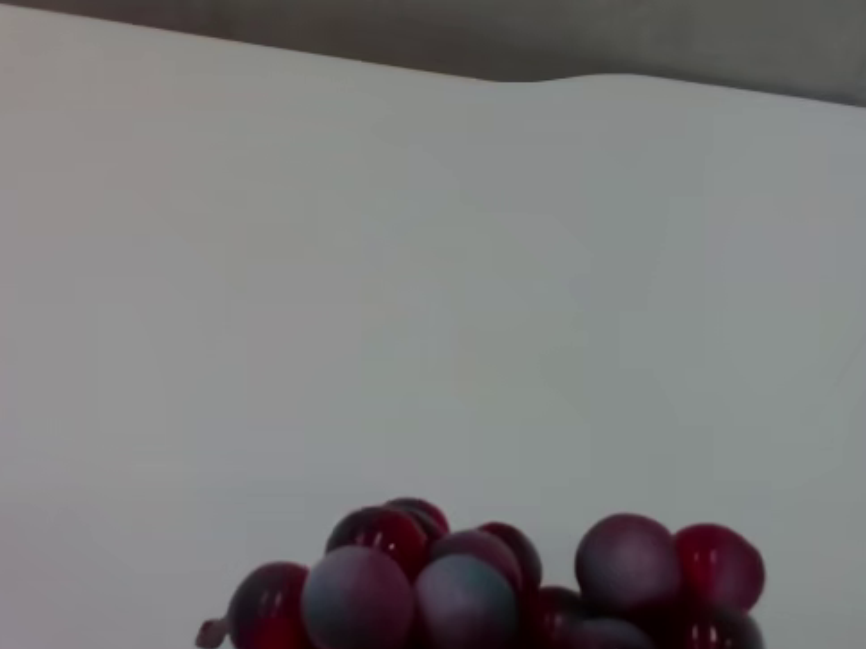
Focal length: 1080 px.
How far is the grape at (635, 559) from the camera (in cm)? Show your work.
True span ≈ 1.8 cm
Edge pixels: (577, 574), (675, 550)
Apparent span = sqrt((675 - 577)^2 + (574 - 550)^2) = 101 px
Depth = focal length * true span / apparent span = 1080 * 1.8 / 101 = 19.2 cm
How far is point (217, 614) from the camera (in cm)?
26.2
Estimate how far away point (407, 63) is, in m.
0.508
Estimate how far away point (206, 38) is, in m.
0.489
